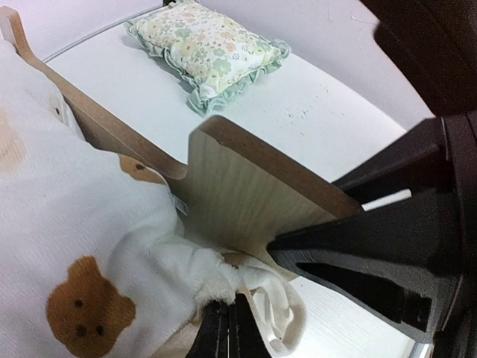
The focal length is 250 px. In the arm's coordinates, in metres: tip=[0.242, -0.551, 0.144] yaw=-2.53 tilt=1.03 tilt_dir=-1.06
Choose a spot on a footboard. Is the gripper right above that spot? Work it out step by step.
Footboard: pixel (246, 194)
Where the gripper would land: (206, 315)
Gap right in the image ≈ 0.003 m
Gap up in the image ≈ 0.042 m
Image right, in the arm's axes = (cos(yaw), sin(yaw)) = (cos(-2.53), sin(-2.53)) = (-0.819, -0.574)
Image up, in the arm's axes = (-sin(yaw), cos(yaw)) = (0.574, -0.819)
Move = gap right * image right + gap up * image up = 0.003 * (-0.819, -0.574) + 0.042 * (0.574, -0.819) = (0.022, -0.036) m
Target = tip + move = (0.242, -0.551) + (0.022, -0.036) = (0.264, -0.587) m
Length of the move = sqrt(0.022^2 + (-0.036)^2) = 0.042 m
Lined up (within 0.02 m)? 0.042 >= 0.02, so no
